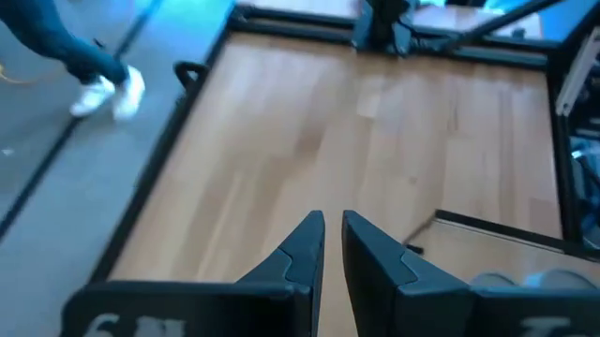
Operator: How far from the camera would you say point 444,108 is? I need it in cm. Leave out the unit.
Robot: 61.1
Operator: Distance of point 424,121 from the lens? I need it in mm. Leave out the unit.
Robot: 601
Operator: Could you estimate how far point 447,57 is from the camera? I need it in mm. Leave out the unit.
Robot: 670
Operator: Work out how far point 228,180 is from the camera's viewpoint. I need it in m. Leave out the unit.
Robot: 0.574
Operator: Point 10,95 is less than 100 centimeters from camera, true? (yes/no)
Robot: No.
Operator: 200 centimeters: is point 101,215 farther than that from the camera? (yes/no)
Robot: No.
